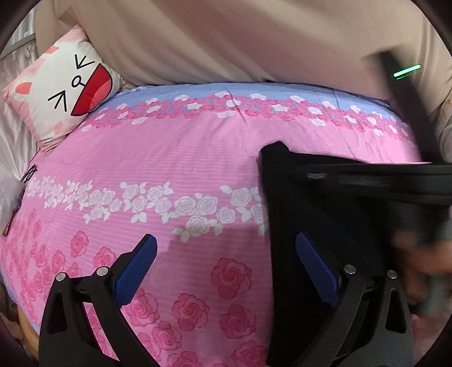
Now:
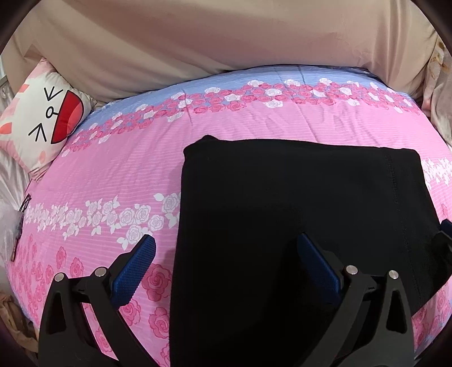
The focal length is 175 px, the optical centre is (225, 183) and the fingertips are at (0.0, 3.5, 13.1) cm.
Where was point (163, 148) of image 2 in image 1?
[220, 142]
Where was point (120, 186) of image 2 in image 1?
[172, 172]
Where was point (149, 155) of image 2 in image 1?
[205, 146]
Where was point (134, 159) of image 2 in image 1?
[186, 147]
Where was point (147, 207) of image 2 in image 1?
[212, 198]
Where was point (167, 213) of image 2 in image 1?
[238, 207]
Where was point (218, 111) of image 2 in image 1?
[270, 118]
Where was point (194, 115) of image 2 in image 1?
[247, 117]
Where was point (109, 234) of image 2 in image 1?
[159, 223]
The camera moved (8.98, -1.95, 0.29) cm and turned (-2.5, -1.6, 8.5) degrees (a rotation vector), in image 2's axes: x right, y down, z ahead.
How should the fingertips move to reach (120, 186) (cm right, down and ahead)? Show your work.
Same point in image 1: (172, 172)
Lens distortion: too large to triangulate
Depth ~ 23.2 cm
Right of the camera ~ -15.9 cm
Down from the camera ~ 0.4 cm
From the fingertips = (right, down, depth) - fingertips = (-15.9, 0.4, 23.2) - (0.0, 3.5, 13.1) = (-15.9, -3.1, 10.1) cm
Between the fingers? no
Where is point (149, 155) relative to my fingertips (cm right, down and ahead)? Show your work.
Same point in image 1: (205, 146)
Lens distortion: too large to triangulate
Depth ~ 26.1 cm
Right of the camera ~ -12.2 cm
Down from the camera ~ -4.5 cm
From the fingertips = (right, down, depth) - fingertips = (-12.2, -4.5, 26.1) - (0.0, 3.5, 13.1) = (-12.2, -8.0, 13.0) cm
Between the fingers? no
